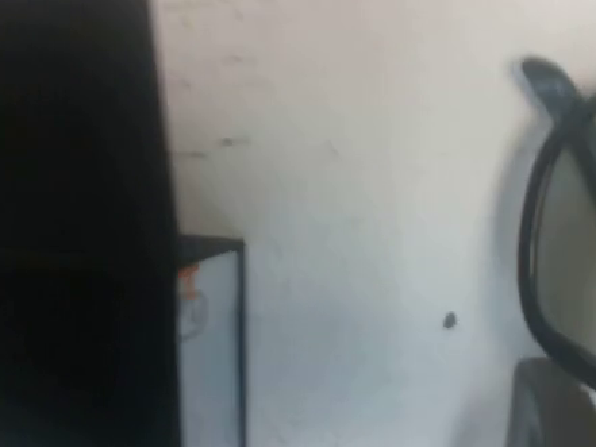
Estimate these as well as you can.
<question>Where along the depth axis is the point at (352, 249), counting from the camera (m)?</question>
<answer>Its depth is about 0.204 metres.</answer>
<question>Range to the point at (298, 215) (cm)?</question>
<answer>It's about 20.8 centimetres away.</answer>
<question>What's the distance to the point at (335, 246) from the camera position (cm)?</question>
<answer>20.6 centimetres from the camera.</answer>
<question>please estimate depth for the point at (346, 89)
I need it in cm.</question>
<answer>It's roughly 19.9 centimetres from the lens.</answer>
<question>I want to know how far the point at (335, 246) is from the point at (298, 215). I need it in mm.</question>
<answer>Approximately 13 millimetres.</answer>
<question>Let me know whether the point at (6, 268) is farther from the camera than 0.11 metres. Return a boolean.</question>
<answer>True</answer>
